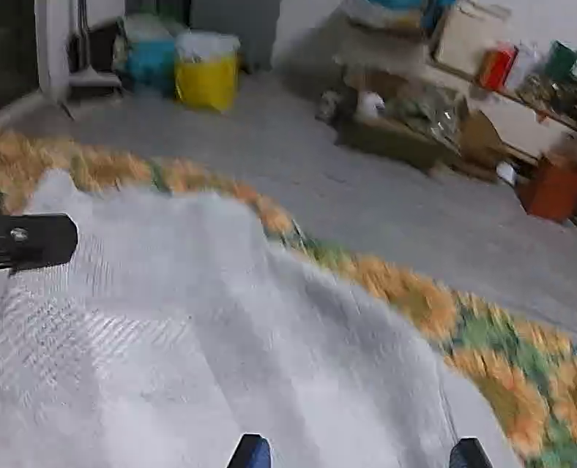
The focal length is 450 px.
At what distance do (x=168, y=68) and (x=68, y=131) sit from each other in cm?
57.1

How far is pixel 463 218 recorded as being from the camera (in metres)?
1.623

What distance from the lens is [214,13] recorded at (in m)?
2.341

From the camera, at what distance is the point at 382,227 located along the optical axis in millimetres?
1507

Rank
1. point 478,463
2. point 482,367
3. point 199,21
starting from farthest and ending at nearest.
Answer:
1. point 199,21
2. point 482,367
3. point 478,463

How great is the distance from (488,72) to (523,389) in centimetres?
189.1

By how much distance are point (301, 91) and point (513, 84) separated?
3.561 feet

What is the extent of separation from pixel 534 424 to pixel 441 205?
5.006 feet

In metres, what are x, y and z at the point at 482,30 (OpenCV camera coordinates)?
(0.793, -0.939, 1.718)

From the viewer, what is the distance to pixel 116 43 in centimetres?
221.7

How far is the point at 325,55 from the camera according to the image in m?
2.408

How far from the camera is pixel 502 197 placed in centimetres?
179.6

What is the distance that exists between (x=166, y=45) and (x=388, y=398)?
2266 mm

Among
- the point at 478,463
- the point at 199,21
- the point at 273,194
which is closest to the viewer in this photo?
the point at 478,463

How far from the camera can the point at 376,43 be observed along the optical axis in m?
1.815

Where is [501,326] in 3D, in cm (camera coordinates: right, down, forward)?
(14.6, 6.0, 28.2)

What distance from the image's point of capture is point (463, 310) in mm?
291

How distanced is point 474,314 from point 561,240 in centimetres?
166.9

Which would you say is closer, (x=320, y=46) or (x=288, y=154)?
(x=288, y=154)

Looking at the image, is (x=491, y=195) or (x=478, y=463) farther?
(x=491, y=195)

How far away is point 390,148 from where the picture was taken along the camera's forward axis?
6.025ft

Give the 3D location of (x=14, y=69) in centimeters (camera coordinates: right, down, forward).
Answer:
(-146.2, -94.8, 197.5)
